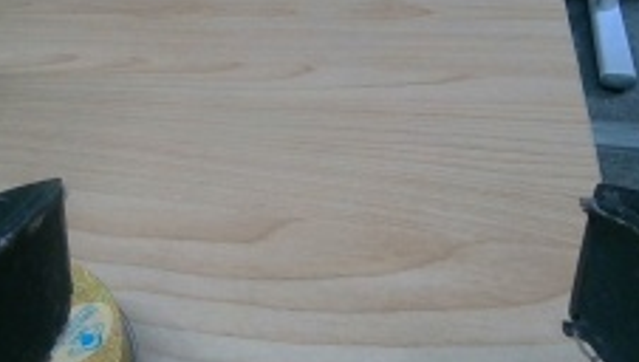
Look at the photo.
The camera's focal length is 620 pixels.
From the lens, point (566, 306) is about 165 millimetres away.
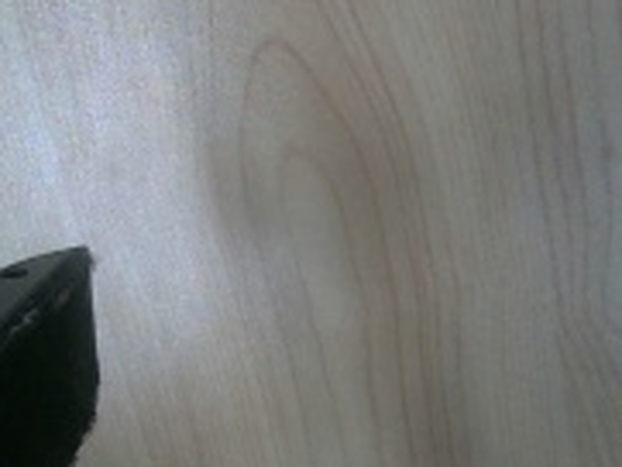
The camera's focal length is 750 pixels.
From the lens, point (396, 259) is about 153 millimetres away.
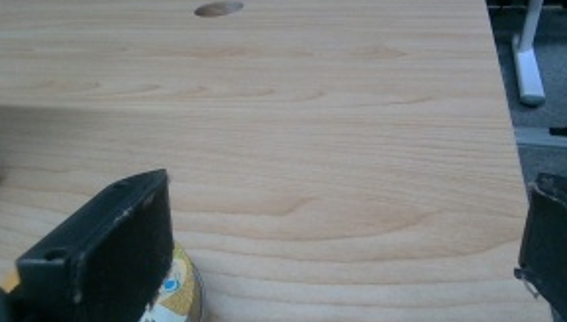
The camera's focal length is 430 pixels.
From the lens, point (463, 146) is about 212 millimetres away.
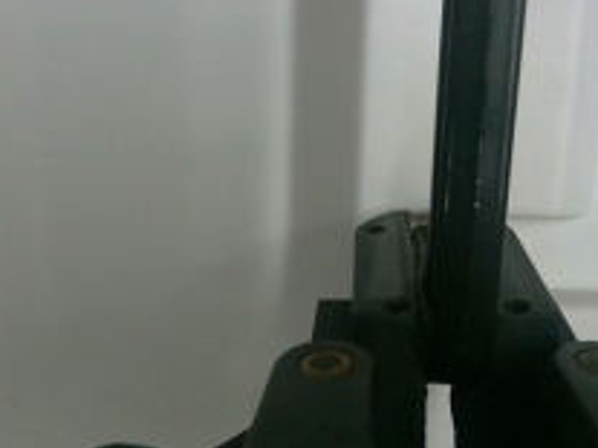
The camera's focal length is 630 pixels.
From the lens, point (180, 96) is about 169 millimetres away.
